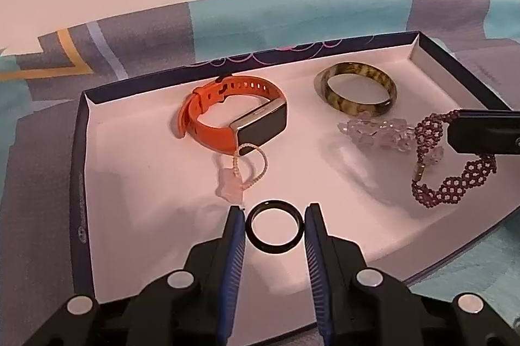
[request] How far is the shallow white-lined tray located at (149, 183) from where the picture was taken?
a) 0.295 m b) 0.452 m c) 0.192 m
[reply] c
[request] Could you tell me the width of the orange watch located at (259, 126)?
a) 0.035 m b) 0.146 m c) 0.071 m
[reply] c
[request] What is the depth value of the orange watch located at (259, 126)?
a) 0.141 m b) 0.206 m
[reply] b
